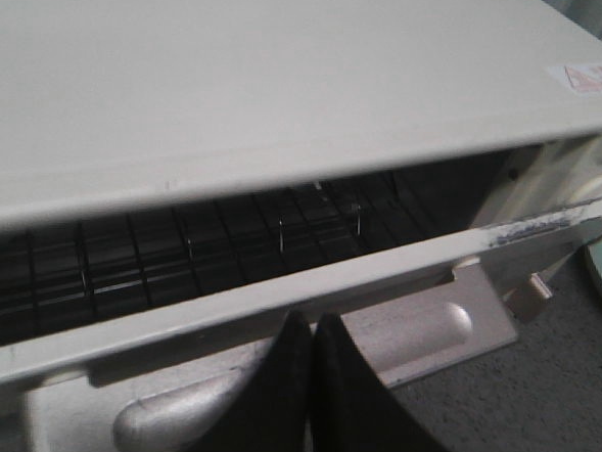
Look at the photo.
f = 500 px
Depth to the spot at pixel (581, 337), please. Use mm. 347 mm.
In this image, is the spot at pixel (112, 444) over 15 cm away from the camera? Nope.
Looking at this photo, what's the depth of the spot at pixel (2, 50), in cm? 14.9 cm.
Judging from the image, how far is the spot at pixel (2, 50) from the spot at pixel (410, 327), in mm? 142 mm.
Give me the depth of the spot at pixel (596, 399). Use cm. 31.8 cm.
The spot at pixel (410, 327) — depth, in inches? 5.5 in.
